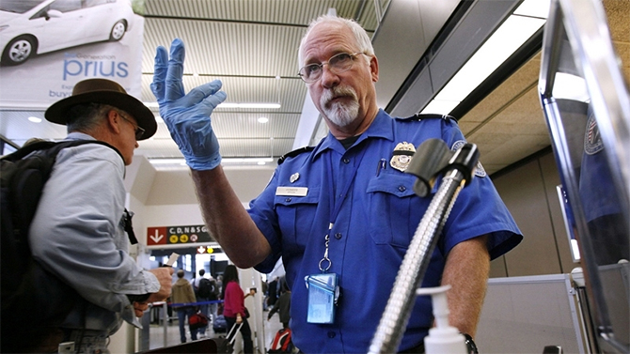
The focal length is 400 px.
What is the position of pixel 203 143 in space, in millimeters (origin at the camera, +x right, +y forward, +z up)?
(-274, 981, 83)

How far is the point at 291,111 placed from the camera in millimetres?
10922

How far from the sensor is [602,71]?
1.47 ft

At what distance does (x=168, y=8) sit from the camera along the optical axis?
6711 mm

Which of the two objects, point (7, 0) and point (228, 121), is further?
point (228, 121)

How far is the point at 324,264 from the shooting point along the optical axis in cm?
113

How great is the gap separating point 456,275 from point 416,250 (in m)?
0.52

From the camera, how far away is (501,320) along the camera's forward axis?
10.1 ft

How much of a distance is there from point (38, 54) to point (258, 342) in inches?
272

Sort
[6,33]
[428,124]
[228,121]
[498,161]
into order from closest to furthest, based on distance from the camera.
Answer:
[428,124]
[6,33]
[498,161]
[228,121]

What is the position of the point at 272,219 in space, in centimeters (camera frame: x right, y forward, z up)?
(-14, 135, -14)

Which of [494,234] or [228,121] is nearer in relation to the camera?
[494,234]

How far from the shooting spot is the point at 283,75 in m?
8.95

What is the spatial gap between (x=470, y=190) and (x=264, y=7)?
21.4ft

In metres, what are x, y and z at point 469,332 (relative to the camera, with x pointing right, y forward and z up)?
(0.32, 0.82, -0.32)

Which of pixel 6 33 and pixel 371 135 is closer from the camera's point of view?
pixel 371 135

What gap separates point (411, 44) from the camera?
370 cm

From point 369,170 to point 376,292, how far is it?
38 cm

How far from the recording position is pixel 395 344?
40 cm

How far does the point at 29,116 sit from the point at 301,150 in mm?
8284

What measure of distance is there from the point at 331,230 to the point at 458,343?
766 mm

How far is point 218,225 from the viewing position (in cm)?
115

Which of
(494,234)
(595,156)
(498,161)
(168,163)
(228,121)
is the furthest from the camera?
(168,163)
